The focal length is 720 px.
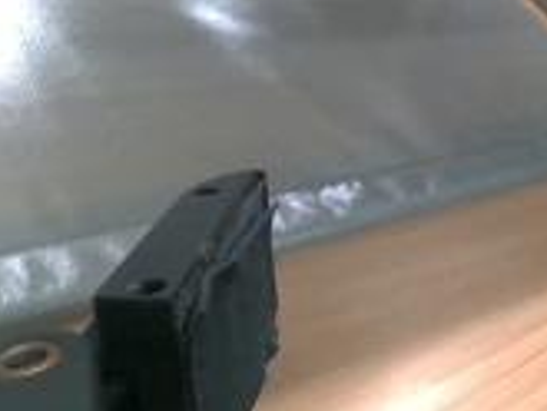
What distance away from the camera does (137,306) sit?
0.077 metres

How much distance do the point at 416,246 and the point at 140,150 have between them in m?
0.118

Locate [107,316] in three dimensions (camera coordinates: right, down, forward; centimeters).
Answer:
(-1.6, 1.1, 7.8)

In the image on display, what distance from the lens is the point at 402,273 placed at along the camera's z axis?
0.295 meters

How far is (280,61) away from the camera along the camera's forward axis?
1.217 ft

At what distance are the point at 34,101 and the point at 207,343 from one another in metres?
0.244

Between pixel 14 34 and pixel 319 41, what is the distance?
0.146 meters

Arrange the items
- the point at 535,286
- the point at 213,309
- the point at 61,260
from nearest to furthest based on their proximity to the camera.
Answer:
the point at 213,309, the point at 61,260, the point at 535,286

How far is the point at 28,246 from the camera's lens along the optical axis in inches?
10.16

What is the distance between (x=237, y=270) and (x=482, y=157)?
0.963 ft

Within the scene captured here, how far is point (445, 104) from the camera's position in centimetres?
38.7

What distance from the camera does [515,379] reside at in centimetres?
27.0

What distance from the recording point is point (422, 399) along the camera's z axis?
254mm

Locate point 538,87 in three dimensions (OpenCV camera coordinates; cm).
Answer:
(16.4, -7.4, 42.9)

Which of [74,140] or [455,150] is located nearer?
[74,140]

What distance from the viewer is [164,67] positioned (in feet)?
1.122

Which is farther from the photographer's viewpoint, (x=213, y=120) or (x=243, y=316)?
(x=213, y=120)

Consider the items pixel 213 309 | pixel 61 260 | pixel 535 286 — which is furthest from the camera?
pixel 535 286

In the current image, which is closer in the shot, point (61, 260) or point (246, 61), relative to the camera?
point (61, 260)

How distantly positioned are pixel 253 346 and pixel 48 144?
213 millimetres

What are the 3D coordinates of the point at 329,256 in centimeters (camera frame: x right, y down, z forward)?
(2.3, 2.1, 29.0)

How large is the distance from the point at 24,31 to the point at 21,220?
0.106 meters

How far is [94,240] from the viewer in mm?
266
